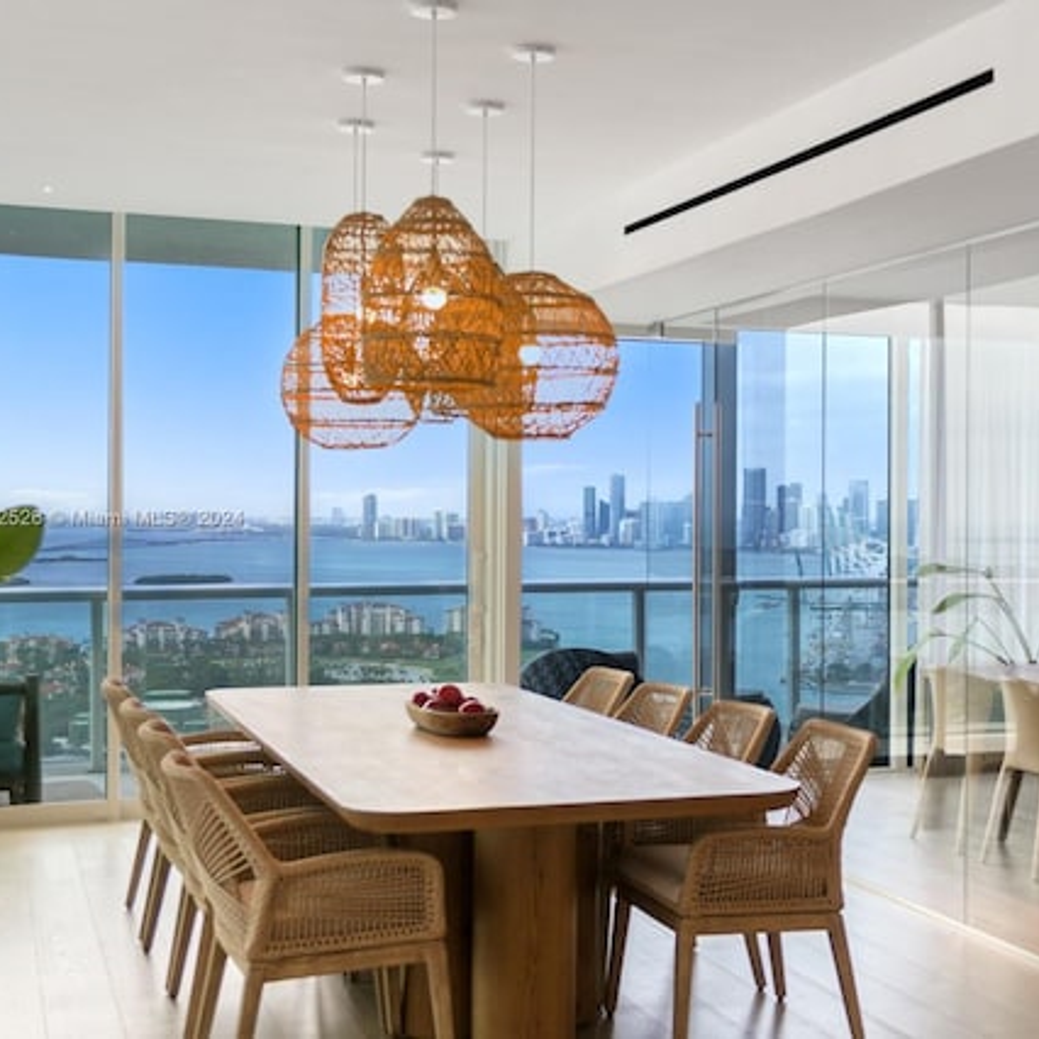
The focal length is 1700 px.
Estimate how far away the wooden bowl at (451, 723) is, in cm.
535.9
